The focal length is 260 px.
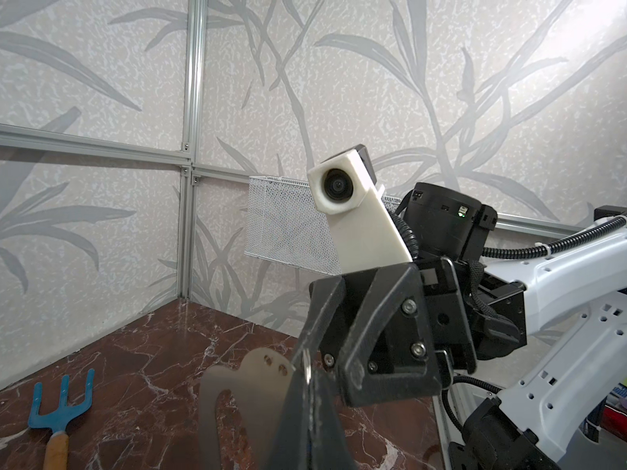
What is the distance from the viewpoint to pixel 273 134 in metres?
0.703

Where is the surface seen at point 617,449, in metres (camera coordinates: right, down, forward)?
(0.576, 0.381, 0.513)

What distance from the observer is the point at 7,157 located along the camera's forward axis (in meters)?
0.419

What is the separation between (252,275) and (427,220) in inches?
24.99

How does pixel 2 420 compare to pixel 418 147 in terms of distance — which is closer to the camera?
pixel 2 420

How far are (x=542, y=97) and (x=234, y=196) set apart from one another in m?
0.736

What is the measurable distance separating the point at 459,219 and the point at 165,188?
0.738m

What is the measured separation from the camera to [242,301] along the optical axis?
804mm

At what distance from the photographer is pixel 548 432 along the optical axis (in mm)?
307

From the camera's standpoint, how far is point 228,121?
734mm

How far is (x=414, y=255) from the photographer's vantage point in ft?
0.626

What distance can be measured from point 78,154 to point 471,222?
0.676m

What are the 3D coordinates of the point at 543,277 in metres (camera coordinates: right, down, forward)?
(0.220, 0.038, 0.257)

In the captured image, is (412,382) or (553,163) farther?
(553,163)

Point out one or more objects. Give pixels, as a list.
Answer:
- key ring [247,377]

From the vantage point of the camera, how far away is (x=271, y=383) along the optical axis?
109 mm

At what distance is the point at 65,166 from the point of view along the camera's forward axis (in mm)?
495
